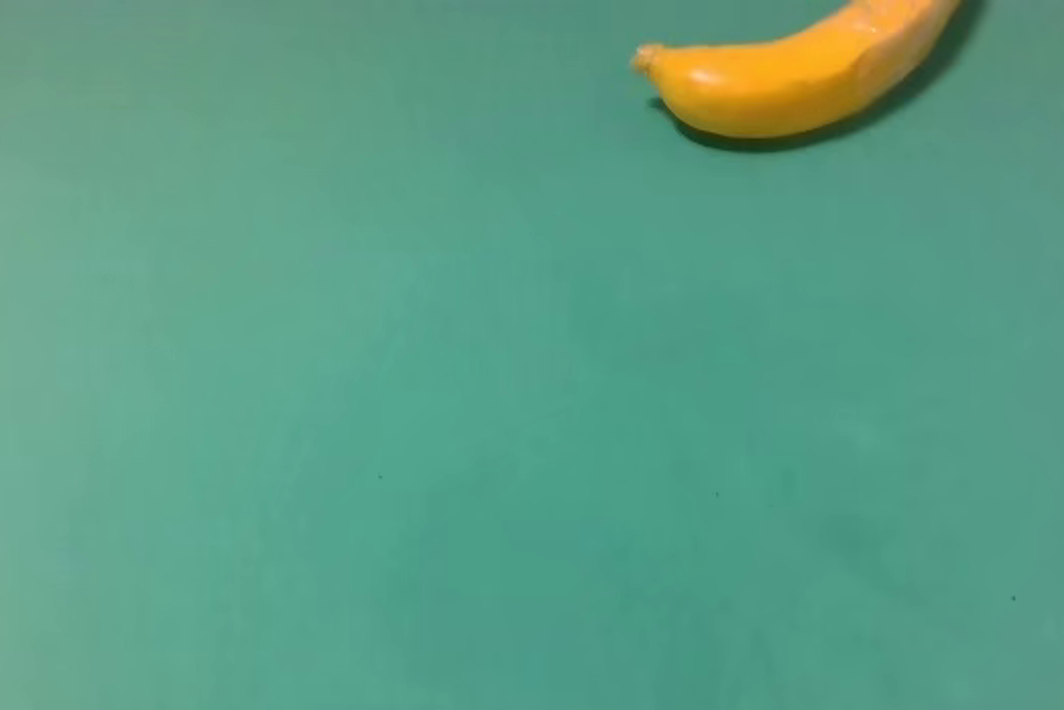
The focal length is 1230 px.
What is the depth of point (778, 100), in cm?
48.2
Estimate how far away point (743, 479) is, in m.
0.419
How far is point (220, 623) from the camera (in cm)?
39.7
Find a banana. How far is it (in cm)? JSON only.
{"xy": [802, 70], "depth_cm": 48.0}
